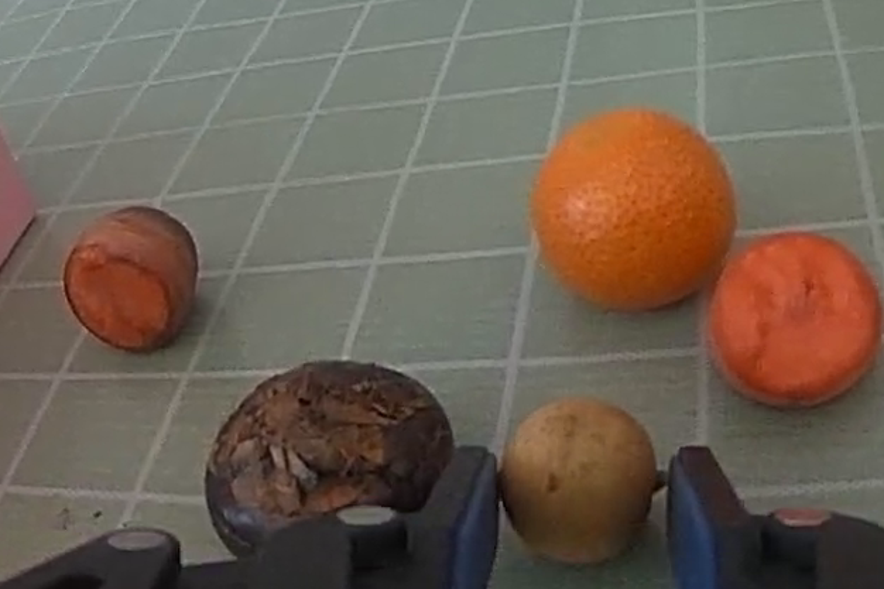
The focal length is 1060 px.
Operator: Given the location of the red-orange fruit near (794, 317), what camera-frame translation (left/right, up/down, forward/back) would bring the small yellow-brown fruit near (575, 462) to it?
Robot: Right by 0.036 meters / up by 0.015 meters / forward by 0.044 meters.
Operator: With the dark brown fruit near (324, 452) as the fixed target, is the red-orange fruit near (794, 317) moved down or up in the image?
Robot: Down.
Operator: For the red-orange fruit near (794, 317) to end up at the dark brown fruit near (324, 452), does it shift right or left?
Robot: Left.
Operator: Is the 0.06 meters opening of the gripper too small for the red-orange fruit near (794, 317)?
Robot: No.
